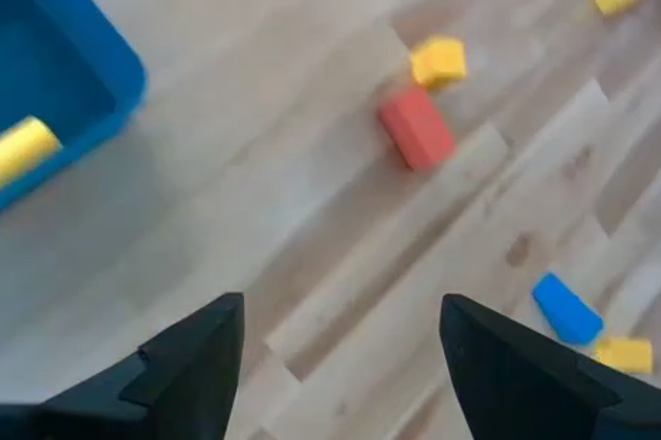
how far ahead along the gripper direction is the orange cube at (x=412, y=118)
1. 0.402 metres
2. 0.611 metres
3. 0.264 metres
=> 3. 0.264 metres
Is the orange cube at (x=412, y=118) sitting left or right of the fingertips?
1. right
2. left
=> 1. right
